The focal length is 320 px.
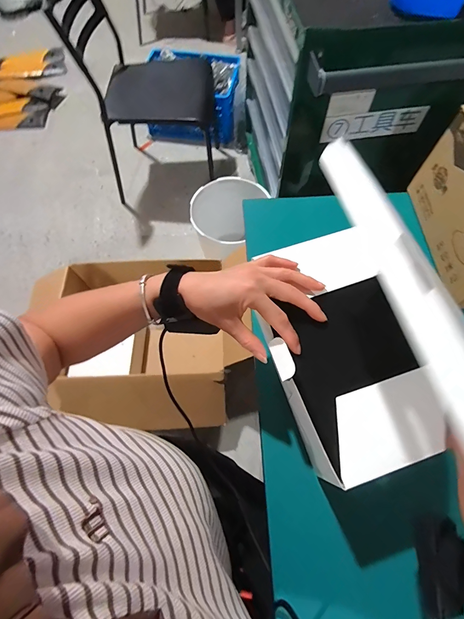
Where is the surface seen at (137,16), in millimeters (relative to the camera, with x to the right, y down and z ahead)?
(-588, -1827, 1849)

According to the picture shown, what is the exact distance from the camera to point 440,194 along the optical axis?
0.50 m

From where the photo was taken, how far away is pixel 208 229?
1278mm

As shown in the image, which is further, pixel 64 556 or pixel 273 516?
pixel 273 516

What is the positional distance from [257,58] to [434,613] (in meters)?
1.36

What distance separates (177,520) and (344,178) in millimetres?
311

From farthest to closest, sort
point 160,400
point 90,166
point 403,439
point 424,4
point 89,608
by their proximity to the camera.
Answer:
point 90,166
point 160,400
point 424,4
point 403,439
point 89,608

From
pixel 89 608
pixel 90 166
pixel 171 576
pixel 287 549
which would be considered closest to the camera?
pixel 89 608

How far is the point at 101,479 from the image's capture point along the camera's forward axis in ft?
0.79

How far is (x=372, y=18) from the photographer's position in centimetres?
61.2

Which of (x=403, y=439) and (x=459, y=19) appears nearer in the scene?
(x=403, y=439)

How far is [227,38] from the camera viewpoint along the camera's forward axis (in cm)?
184.2

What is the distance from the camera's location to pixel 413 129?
0.79 m

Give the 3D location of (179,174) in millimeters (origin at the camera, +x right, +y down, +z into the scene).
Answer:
(-264, -690, 1556)

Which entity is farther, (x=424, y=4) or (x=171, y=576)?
(x=424, y=4)

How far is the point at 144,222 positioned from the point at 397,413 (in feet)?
4.62

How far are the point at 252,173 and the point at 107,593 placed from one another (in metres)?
1.66

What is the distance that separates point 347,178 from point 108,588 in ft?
1.05

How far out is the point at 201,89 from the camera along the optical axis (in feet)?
4.00

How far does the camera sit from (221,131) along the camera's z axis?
156.8 centimetres

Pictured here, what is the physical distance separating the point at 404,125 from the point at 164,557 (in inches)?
38.38

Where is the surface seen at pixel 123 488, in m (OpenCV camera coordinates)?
(-0.082, 0.134, 0.251)

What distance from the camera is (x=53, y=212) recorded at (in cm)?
164.7
